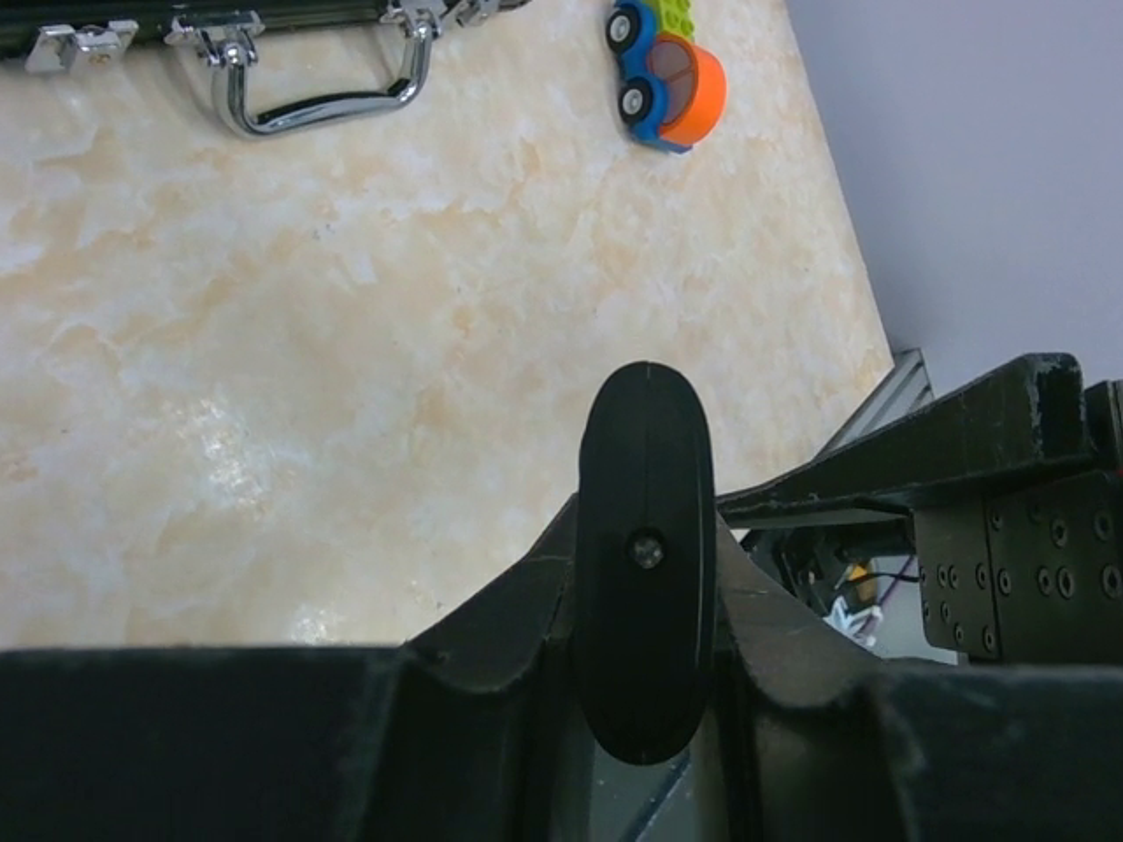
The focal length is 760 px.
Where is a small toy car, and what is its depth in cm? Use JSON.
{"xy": [672, 92], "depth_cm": 47.5}
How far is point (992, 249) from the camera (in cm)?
76.9
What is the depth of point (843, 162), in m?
0.81
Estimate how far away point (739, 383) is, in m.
0.56
